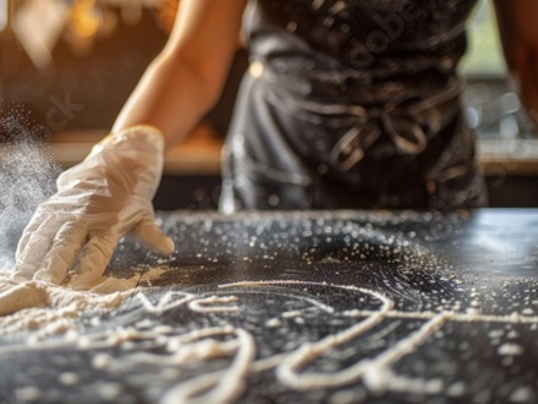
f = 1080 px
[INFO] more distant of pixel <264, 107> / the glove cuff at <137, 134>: Pixel <264, 107>.
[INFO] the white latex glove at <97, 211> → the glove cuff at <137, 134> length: 14 cm.
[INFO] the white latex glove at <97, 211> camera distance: 115 cm.
